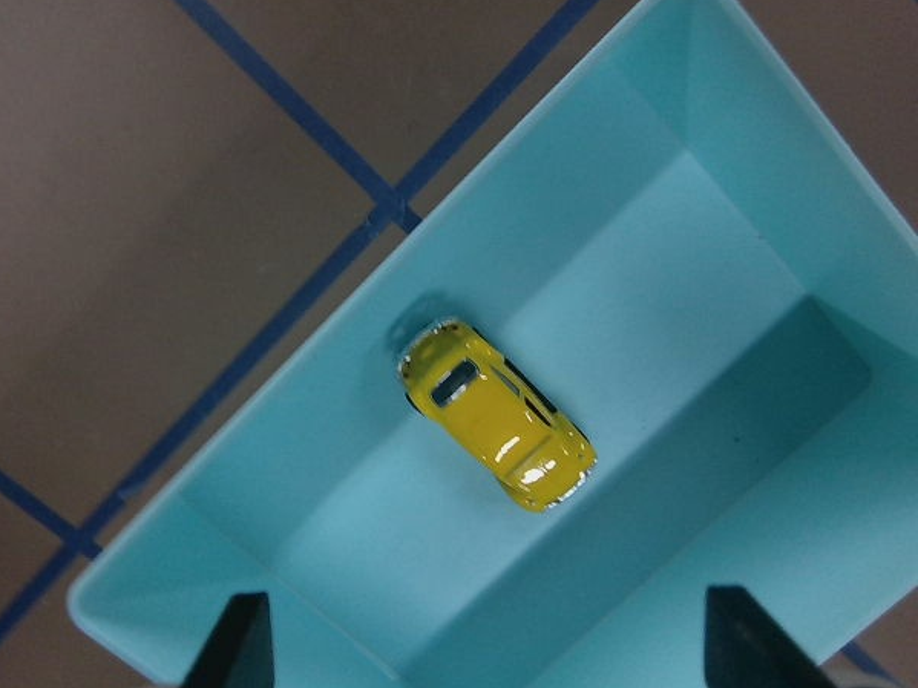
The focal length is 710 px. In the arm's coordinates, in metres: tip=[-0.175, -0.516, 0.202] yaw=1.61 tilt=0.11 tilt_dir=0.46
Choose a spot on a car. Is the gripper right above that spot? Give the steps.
Car: at (460, 380)
Going straight down, the gripper lands at: (442, 405)
Offset right in the picture ≈ 0.008 m
Offset up in the picture ≈ 0.012 m
Picture right, in the arm's axes = (cos(yaw), sin(yaw)) = (cos(1.61), sin(1.61)) = (-0.039, 0.999)
Picture up, in the arm's axes = (-sin(yaw), cos(yaw)) = (-0.999, -0.039)
Move = offset right × picture right + offset up × picture up = 0.008 × (-0.039, 0.999) + 0.012 × (-0.999, -0.039) = (-0.012, 0.008) m
New position = tip + move = (-0.175, -0.516) + (-0.012, 0.008) = (-0.187, -0.508) m
Length of the move = √((-0.012)² + 0.008²) = 0.014 m
Lined up (within 0.02 m)? 0.014 < 0.02, so yes
